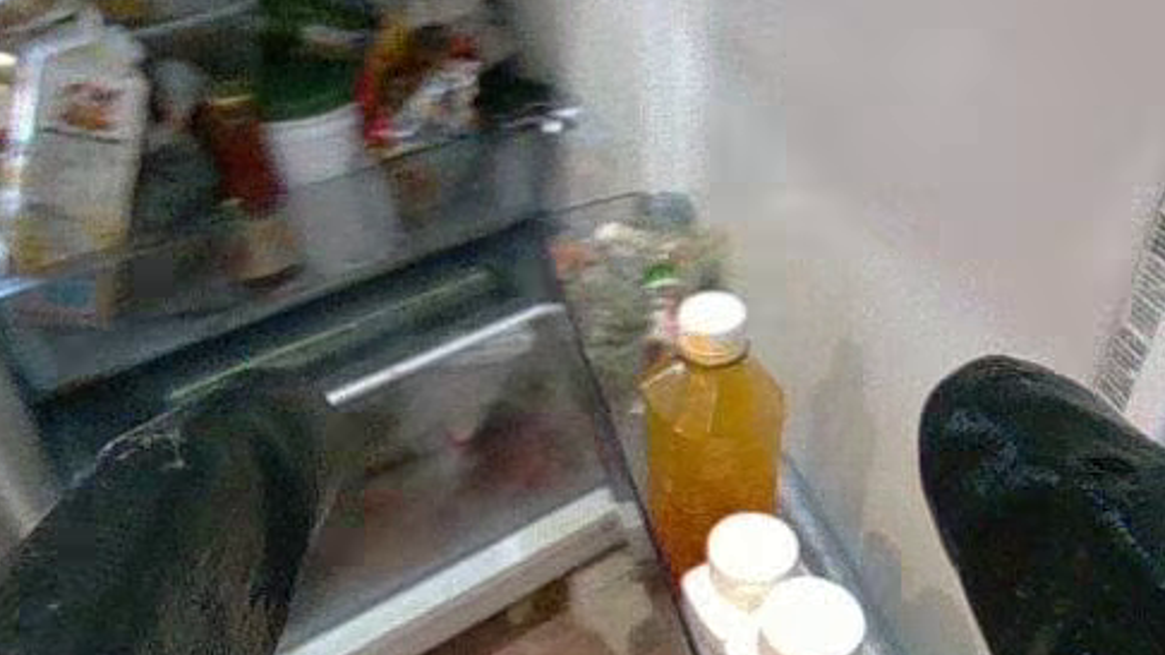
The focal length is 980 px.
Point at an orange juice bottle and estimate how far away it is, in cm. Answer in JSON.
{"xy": [713, 428], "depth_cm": 44.3}
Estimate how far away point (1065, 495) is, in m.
0.076
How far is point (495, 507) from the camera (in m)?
0.888
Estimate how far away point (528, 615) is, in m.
0.960
